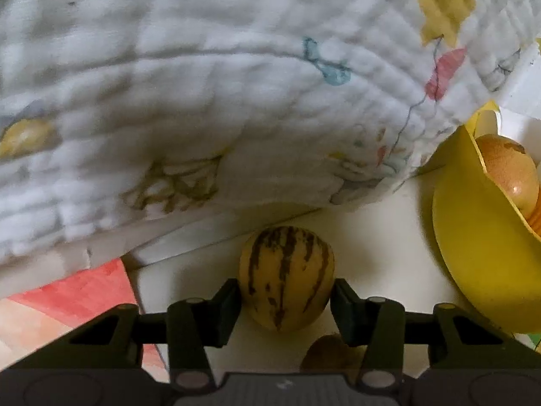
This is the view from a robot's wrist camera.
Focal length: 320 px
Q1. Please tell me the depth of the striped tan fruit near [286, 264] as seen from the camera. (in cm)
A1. Approximately 13.4cm.

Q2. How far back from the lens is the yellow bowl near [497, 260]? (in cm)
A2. About 15.8cm.

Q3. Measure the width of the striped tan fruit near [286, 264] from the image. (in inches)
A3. 1.7in, roughly.

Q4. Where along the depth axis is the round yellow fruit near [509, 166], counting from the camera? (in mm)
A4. 156mm or so.

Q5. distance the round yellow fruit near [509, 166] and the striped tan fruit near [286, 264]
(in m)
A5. Approximately 0.146m.

